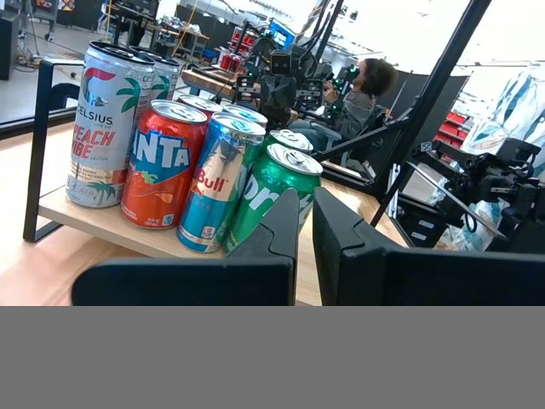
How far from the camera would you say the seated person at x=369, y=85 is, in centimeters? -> 204.7
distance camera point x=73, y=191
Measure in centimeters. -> 27.5
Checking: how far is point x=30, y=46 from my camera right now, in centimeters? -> 355.0
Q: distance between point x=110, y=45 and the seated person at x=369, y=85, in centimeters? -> 202.7
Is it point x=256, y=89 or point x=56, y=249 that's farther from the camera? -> point x=256, y=89
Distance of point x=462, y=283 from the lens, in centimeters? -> 3.5
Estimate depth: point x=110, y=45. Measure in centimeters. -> 26.4
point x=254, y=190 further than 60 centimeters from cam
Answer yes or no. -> no
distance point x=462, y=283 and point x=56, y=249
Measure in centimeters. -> 35.3
